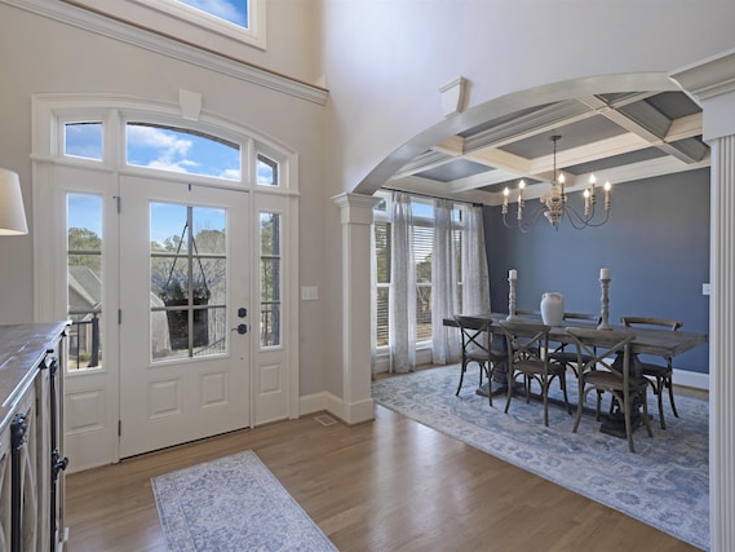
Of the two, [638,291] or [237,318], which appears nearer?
[237,318]

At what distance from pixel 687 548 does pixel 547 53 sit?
8.55ft

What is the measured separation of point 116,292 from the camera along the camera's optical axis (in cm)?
287

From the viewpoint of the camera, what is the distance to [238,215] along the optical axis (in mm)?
3339

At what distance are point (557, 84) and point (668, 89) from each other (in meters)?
0.50

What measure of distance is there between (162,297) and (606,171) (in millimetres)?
5373

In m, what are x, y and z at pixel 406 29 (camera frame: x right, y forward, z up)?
(0.30, 2.91, 1.89)

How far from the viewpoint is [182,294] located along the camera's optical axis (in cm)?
316

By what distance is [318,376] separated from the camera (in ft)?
12.4

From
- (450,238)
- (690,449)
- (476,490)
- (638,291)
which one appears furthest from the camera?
(450,238)

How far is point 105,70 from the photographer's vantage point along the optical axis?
111 inches

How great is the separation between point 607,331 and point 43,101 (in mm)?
4440

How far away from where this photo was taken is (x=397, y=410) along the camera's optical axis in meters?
3.79

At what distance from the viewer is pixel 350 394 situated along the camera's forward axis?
3513mm

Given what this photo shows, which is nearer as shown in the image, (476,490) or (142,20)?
(476,490)

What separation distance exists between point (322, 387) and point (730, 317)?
3172mm

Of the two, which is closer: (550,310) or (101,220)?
(101,220)

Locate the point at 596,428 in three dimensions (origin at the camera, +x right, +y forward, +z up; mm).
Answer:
(1969, 3189, -1311)

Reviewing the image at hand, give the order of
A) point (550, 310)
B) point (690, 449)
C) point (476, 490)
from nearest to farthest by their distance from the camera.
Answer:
point (476, 490) < point (690, 449) < point (550, 310)

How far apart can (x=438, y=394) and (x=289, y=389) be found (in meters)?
1.67

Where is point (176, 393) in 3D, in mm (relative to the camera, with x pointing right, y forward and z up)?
(-1515, 3112, -937)

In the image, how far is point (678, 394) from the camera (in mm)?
4049

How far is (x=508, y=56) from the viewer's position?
2.19m
